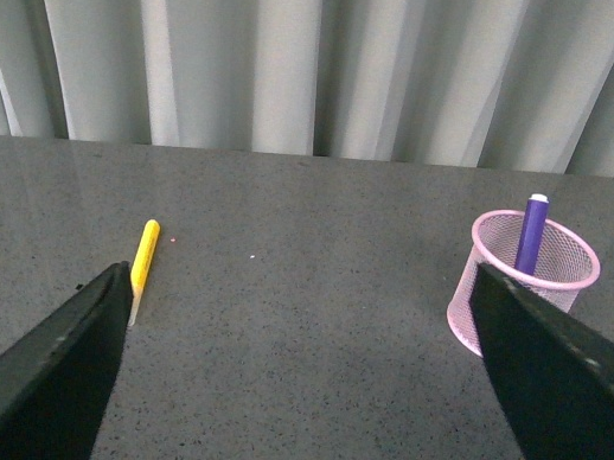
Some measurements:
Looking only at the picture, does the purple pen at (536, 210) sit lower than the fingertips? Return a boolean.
False.
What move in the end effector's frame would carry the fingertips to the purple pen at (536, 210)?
Right: 0.219m, down: 0.139m, forward: 0.238m.
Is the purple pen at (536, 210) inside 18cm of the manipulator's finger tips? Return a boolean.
False
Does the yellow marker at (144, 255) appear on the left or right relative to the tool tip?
Left.
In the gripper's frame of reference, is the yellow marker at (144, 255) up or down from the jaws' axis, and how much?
Down: 0.223m.
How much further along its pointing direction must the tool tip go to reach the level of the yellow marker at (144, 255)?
0.287m.
